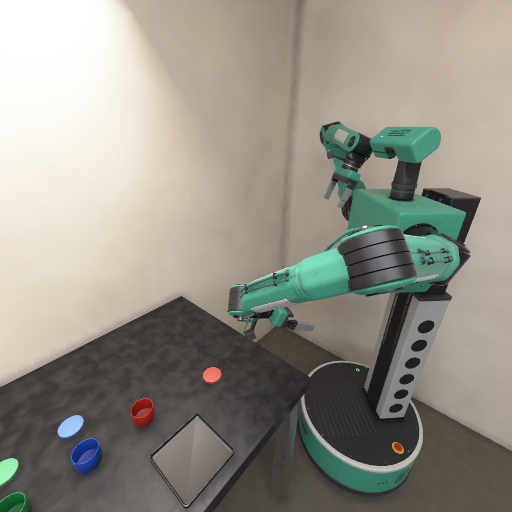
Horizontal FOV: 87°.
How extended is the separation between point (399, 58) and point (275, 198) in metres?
0.904

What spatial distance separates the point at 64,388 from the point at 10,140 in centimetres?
76.1

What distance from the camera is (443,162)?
1.214m

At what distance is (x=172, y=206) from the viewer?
116.8 cm

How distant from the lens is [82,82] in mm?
806

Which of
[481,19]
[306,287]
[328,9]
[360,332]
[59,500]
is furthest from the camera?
[360,332]

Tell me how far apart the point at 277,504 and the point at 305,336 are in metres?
1.094

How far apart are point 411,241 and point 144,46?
1040 mm

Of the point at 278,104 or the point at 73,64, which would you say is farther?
the point at 278,104

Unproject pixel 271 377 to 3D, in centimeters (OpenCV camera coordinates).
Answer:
(5.4, 42.0, 92.3)

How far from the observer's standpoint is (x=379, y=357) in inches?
49.71

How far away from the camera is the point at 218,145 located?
1.261m

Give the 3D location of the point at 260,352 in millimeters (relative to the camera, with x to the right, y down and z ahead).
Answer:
(17, 370, 1025)

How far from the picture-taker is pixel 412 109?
1225mm

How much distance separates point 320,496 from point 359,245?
140.7cm

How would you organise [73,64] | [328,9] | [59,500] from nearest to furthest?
[59,500] → [73,64] → [328,9]

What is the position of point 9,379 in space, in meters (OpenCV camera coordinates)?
(-0.819, 0.411, 0.888)

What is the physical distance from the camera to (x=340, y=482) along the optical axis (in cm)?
120.2

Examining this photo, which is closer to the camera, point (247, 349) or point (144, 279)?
point (247, 349)

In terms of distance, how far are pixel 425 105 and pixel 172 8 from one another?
1096 millimetres

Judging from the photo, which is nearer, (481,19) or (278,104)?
(481,19)

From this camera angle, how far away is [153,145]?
1026 millimetres

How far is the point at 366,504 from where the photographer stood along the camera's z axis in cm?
120.8
